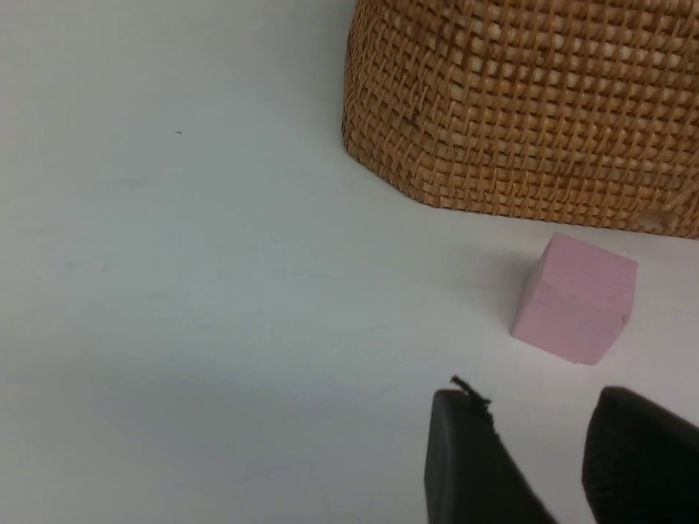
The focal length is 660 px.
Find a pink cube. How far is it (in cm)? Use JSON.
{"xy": [577, 297], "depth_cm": 24.8}
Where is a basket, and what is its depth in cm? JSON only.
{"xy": [542, 110], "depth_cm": 28.5}
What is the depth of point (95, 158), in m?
0.32
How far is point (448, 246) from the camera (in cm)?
30.8
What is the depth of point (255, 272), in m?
0.28
